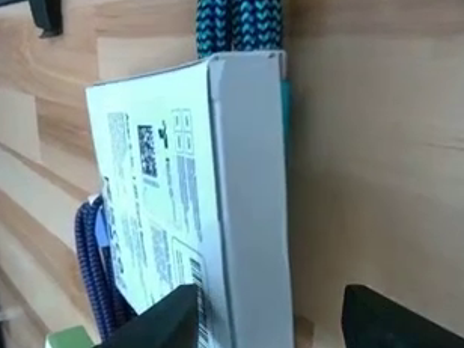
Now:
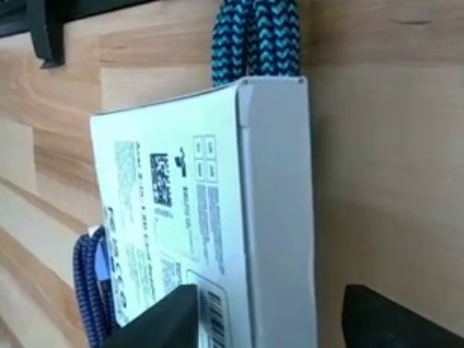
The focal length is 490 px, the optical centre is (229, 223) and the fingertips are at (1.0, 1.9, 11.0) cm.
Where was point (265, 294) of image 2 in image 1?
[238, 260]
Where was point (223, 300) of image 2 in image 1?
[201, 265]
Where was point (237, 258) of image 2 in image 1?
[212, 226]
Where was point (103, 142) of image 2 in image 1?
[97, 113]
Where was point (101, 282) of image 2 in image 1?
[102, 248]
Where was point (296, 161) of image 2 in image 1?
[267, 134]
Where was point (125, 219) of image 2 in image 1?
[119, 188]
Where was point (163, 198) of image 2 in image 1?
[149, 168]
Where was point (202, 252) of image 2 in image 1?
[184, 220]
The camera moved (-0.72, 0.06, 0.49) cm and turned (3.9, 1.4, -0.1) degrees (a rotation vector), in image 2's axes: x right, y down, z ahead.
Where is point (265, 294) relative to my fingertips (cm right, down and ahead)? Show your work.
In image 1: (238, 260)
Lens distortion: small
Corrected for the turn = (238, 260) rotated by (-3.9, -1.4, 0.1) degrees = (226, 294)
Parallax in x = 226 − 265 = -39 px
Pixels from centre = 226 − 229 = -3 px
Depth = (focal length × move right − pixels from centre × move ahead) ÷ parallax = (490 × (-0.72) − (-3) × 0.49) ÷ (-39) = (-352.8 − (-1.47)) ÷ (-39) = -351.33 ÷ (-39) = 9.0 cm
Right of the camera = (x − centre x) × depth ÷ focal length = (265 − 229) × 9.0 ÷ 490 = 0.7 cm
Down from the camera = (y − centre y) × depth ÷ focal length = (294 − 223) × 9.0 ÷ 490 = 1.3 cm
From the fingertips = (right, down, depth) − fingertips = (0.7, 1.3, 9.0) − (1.0, 1.9, 11.0) = (-0.3, -0.6, -2.0) cm
Would the fingertips close on that exact spot? maybe
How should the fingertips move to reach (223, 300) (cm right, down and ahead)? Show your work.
In image 1: (201, 265)
Lens distortion: small
Corrected for the turn = (201, 265) rotated by (-3.9, -1.4, 0.1) degrees = (189, 299)
Parallax in x = 189 − 223 = -34 px
Pixels from centre = 189 − 229 = -40 px
Depth = (focal length × move right − pixels from centre × move ahead) ÷ parallax = (490 × (-0.72) − (-40) × 0.49) ÷ (-34) = (-352.8 − (-19.6)) ÷ (-34) = -333.2 ÷ (-34) = 9.8 cm
Right of the camera = (x − centre x) × depth ÷ focal length = (223 − 229) × 9.8 ÷ 490 = -0.1 cm
Down from the camera = (y − centre y) × depth ÷ focal length = (300 − 223) × 9.8 ÷ 490 = 1.5 cm
From the fingertips = (right, down, depth) − fingertips = (-0.1, 1.5, 9.8) − (1.0, 1.9, 11.0) = (-1.1, -0.4, -1.2) cm
Would the fingertips close on that exact spot? yes
